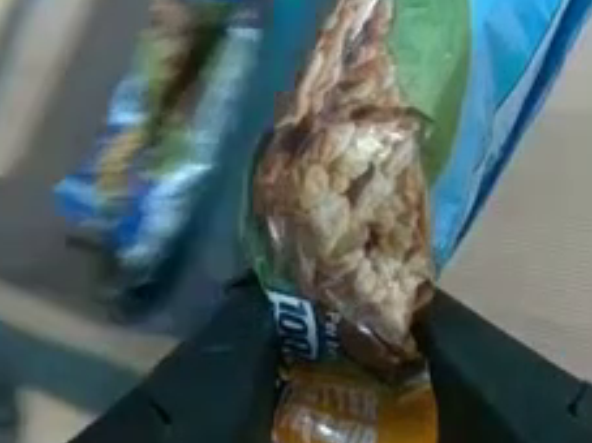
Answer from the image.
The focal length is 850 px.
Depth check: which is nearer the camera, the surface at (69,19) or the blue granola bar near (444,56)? blue granola bar near (444,56)
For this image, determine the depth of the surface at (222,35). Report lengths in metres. 0.366
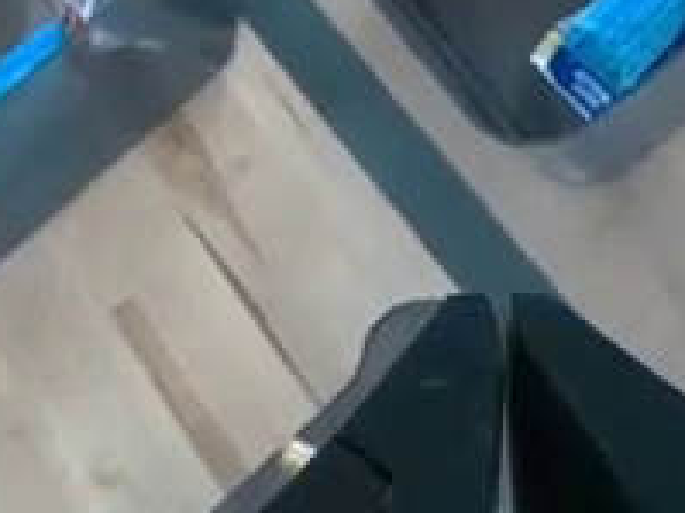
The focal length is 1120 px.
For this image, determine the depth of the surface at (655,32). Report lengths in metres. 0.349
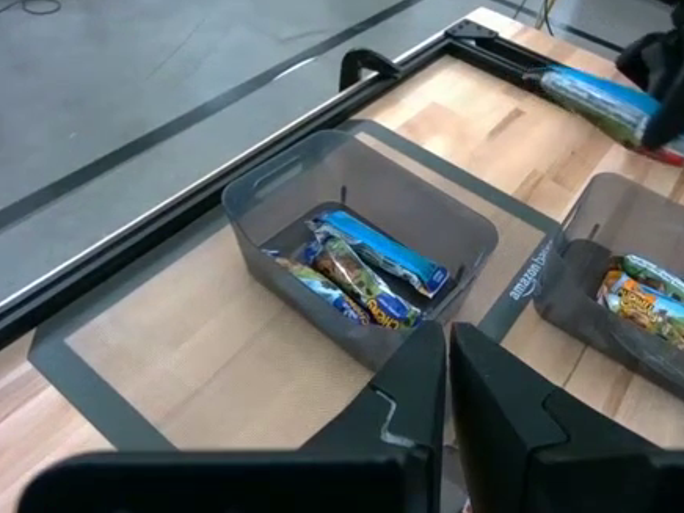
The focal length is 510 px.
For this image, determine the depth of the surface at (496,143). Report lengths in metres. 0.601
